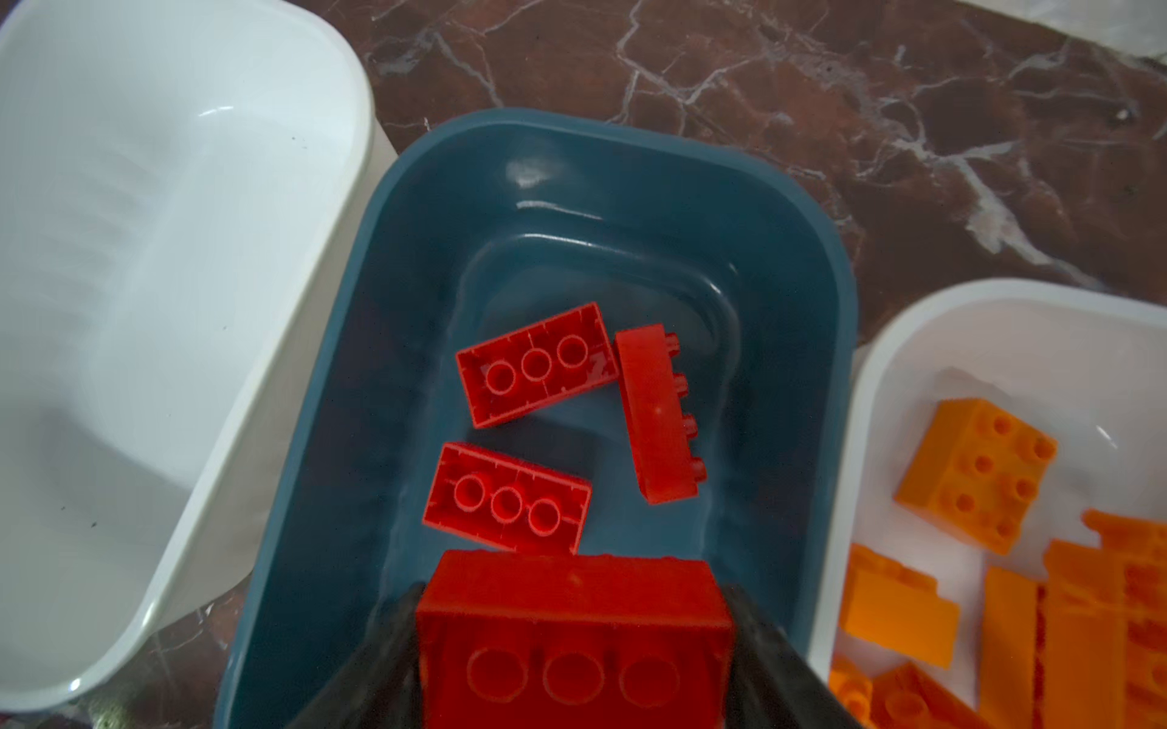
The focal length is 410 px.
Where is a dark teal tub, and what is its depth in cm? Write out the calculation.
Position in the image: (840, 284)
Edge pixels: (302, 407), (834, 495)
Span in pixels = sqrt((834 - 302)^2 + (495 - 407)^2) = 539 px
Real span: about 16.7 cm
Distance from the camera = focal length * real span / span in pixels = 410 * 16.7 / 539 = 12.7 cm
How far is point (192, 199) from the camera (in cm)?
21.8
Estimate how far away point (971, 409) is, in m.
0.163
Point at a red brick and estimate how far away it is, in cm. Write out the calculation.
Position in the image: (571, 606)
Edge pixels: (418, 639), (735, 639)
Span in pixels = 735 - 418 = 317 px
Real span: about 5.5 cm
Distance from the camera = focal length * real span / span in pixels = 410 * 5.5 / 317 = 7.1 cm
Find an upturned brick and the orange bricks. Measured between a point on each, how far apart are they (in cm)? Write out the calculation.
Upturned brick: at (508, 499), depth: about 17.2 cm
Orange bricks: at (975, 471), depth: about 15.6 cm
Offset in the image plane: about 18.0 cm
Depth offset = 17.2 - 15.6 = 1.6 cm
Total distance = sqrt(offset in the image plane^2 + depth offset^2) = sqrt(18.0^2 + 1.6^2) = 18.1 cm
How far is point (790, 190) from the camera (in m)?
0.131
